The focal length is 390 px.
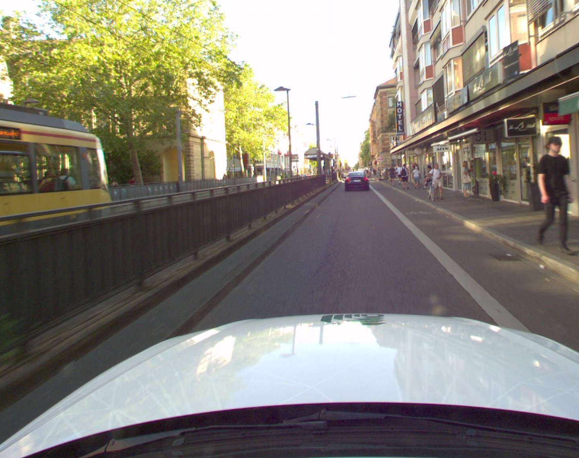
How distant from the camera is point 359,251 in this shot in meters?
7.35

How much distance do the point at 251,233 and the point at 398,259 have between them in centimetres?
305

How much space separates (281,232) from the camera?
9025mm

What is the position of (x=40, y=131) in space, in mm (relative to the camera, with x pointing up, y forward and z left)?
(2568, 10798, 6327)

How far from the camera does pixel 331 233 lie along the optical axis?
31.5 ft

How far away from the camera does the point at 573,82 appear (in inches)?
278

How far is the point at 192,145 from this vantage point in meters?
46.6

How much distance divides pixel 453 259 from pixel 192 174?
43151 millimetres

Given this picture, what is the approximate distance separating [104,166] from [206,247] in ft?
31.2

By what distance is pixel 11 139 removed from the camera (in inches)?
393

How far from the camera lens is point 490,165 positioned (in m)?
14.5

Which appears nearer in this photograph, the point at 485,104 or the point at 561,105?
the point at 561,105

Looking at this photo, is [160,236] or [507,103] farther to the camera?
[507,103]

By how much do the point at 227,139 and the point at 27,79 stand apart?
136 feet

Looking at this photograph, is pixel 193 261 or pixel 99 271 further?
pixel 193 261

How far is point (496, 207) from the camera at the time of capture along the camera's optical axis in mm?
11778

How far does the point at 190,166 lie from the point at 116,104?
17.5 metres

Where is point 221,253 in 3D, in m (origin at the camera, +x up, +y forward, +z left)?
(-0.34, 6.40, 1.02)

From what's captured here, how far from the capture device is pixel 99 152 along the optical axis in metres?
13.5

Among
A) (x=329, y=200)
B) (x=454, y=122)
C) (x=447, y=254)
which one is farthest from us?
(x=329, y=200)

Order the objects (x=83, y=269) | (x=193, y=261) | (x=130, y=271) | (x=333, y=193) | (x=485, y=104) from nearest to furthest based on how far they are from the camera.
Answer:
(x=83, y=269) → (x=130, y=271) → (x=193, y=261) → (x=485, y=104) → (x=333, y=193)

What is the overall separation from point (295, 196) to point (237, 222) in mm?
7195

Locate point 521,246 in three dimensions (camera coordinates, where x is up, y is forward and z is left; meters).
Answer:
(-0.34, 6.54, -4.17)
